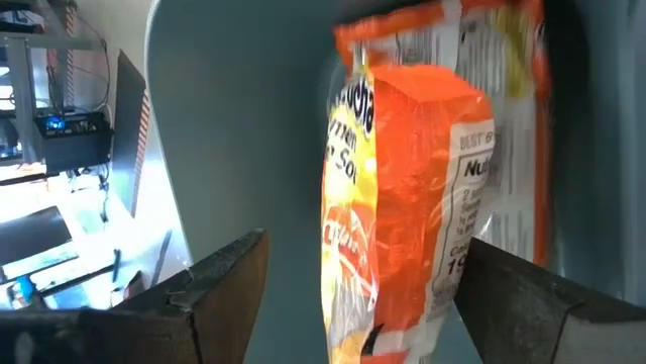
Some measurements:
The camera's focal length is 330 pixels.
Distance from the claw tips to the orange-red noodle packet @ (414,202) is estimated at 4.3cm.
